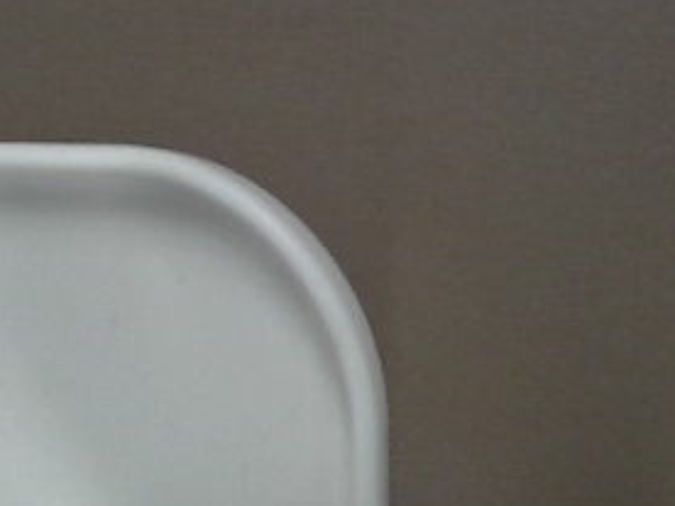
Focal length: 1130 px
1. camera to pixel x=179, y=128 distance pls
About 22.9 centimetres.
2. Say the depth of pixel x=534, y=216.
Roughly 22.0 centimetres from the viewpoint.
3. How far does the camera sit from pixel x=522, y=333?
Approximately 22.5 centimetres.
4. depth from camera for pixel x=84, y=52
I'd say 23.0 centimetres.
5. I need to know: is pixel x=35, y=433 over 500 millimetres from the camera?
No
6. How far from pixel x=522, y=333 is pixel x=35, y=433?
9.5 centimetres or so.
